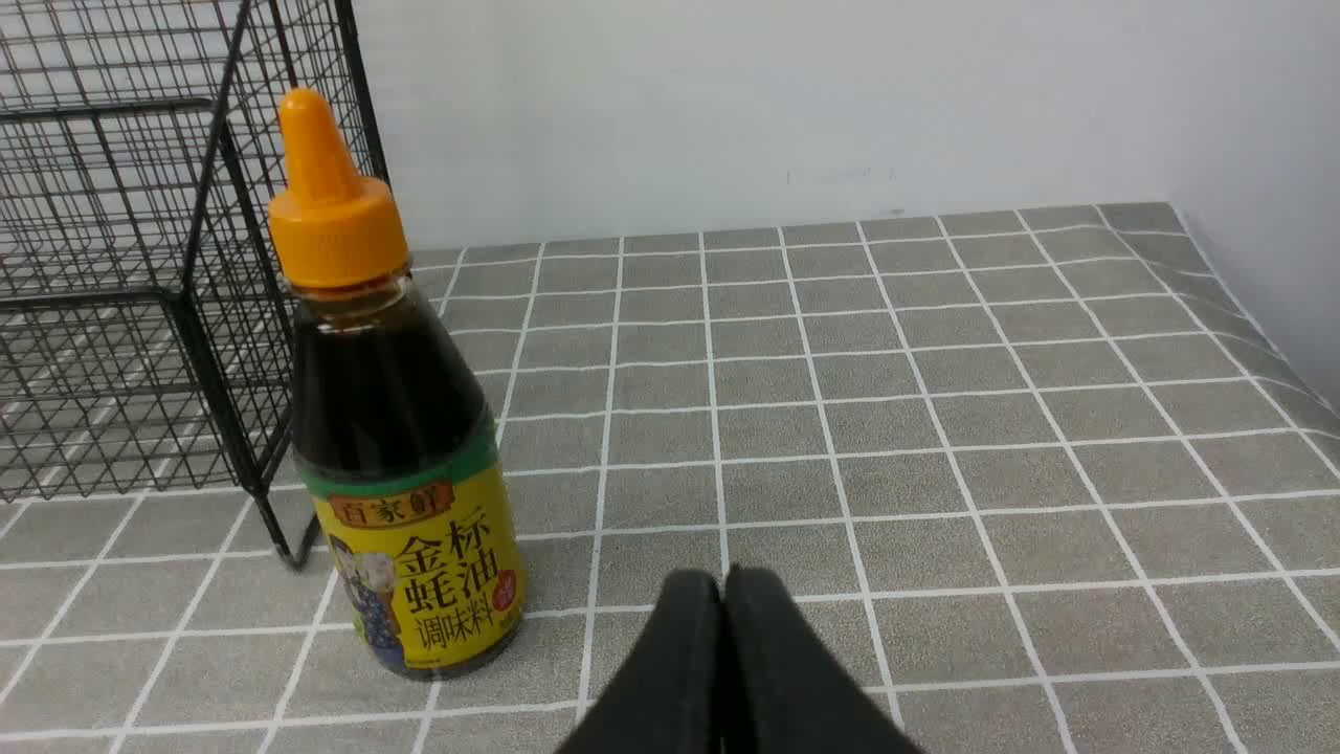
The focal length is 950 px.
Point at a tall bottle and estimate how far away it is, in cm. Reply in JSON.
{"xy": [393, 417], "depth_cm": 26.1}
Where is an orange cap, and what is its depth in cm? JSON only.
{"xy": [337, 231], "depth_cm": 23.8}
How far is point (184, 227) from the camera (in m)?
0.590
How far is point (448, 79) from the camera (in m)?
0.545
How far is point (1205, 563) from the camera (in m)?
0.337
